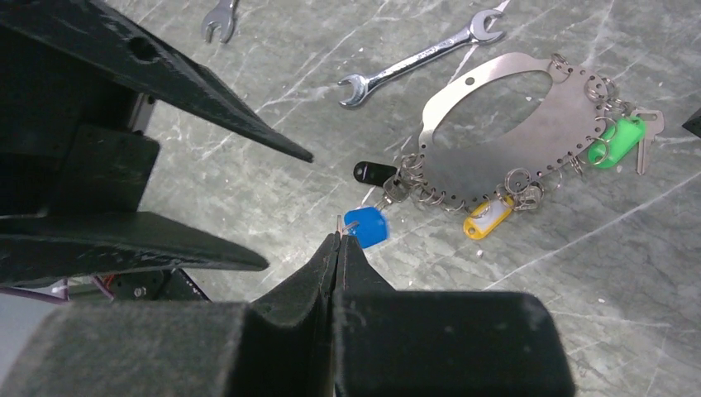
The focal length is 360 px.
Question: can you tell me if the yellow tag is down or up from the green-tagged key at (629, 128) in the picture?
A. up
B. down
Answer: B

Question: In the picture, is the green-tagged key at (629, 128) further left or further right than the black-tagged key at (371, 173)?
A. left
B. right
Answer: B

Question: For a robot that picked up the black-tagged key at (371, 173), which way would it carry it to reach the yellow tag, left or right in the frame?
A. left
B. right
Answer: B

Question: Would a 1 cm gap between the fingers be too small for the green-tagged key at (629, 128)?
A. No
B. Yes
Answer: B

